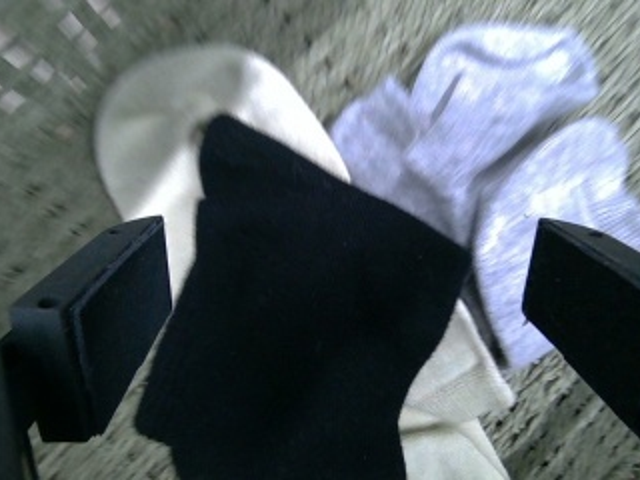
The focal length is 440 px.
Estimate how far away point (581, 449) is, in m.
0.175
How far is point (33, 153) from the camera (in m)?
0.145
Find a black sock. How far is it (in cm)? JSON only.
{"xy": [307, 325], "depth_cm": 13.3}
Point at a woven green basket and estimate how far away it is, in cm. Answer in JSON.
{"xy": [7, 65], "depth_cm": 12.5}
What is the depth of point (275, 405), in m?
0.136
